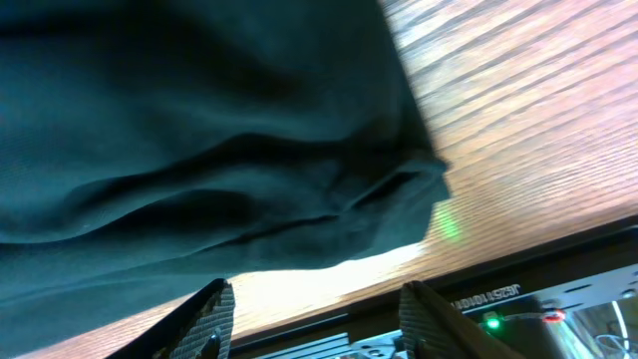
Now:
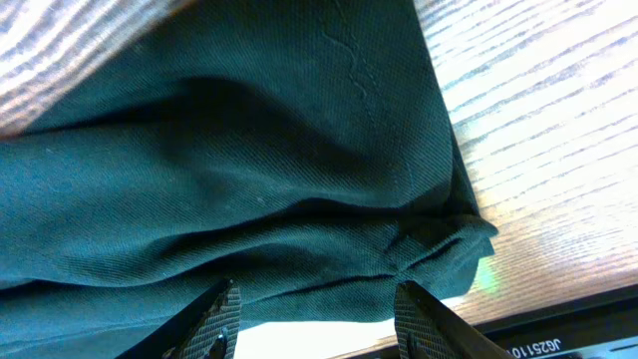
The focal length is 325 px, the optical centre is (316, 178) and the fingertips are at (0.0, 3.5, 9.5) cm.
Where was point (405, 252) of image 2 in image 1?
[347, 190]
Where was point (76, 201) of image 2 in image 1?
out of view
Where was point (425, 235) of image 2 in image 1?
[368, 170]
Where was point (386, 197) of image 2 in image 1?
[324, 129]
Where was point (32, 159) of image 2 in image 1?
out of view
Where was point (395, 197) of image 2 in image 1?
[334, 129]
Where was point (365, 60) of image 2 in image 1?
out of view
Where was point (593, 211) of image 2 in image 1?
[552, 152]
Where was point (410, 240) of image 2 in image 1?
[352, 176]
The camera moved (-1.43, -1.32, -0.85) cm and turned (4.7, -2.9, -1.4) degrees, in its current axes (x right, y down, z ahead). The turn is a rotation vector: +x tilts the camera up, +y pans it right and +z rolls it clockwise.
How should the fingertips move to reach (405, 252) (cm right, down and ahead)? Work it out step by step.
Match in image 1: (347, 190)
Lens distortion: small
Corrected for the turn = (347, 190) rotated by (-4.7, 2.9, 1.4) degrees = (363, 218)
Parallax in x = 363 - 405 = -42 px
Pixels from centre = 363 - 316 = 47 px
Depth = (focal length * move right - pixels from centre * move ahead) / parallax = (325 * (-1.43) - 47 * (-0.85)) / (-42) = (-464.75 - (-39.95)) / (-42) = -424.8 / (-42) = 10.1 cm
Right of the camera = (x - centre x) * depth / focal length = (405 - 316) * 10.1 / 325 = 2.8 cm
Down from the camera = (y - centre y) * depth / focal length = (252 - 178) * 10.1 / 325 = 2.3 cm
Offset = (right, down, depth) - fingertips = (2.8, 2.3, 10.1) - (0.0, 3.5, 9.5) = (2.8, -1.2, 0.6) cm
Would closing now pinch that exact spot? maybe
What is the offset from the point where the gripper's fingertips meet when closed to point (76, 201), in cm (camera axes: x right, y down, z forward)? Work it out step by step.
Match in image 1: out of view, so can't triangulate
Depth by eye: about 10.3 cm
Right of the camera = (x - centre x) * depth / focal length = (76 - 316) * 10.3 / 325 = -7.6 cm
Down from the camera = (y - centre y) * depth / focal length = (201 - 178) * 10.3 / 325 = 0.7 cm
Offset = (right, down, depth) - fingertips = (-7.6, 0.7, 10.3) - (0.0, 3.5, 9.5) = (-7.6, -2.8, 0.8) cm
Would closing now pinch that exact spot? no
